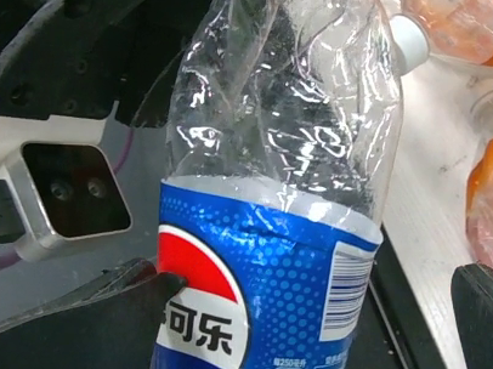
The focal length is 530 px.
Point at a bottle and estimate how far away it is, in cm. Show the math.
Pixel: (284, 118)
Endpoints: (162, 197), (380, 215)
Size in pixels = sqrt((380 - 162)^2 + (215 - 197)^2) = 219 px
Physical size ≈ 6.0 cm
Depth = focal length * physical size / size in pixels = 530 * 6.0 / 219 = 14.5 cm
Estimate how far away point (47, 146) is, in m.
0.20
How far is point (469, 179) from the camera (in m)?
0.35
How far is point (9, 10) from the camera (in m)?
0.15
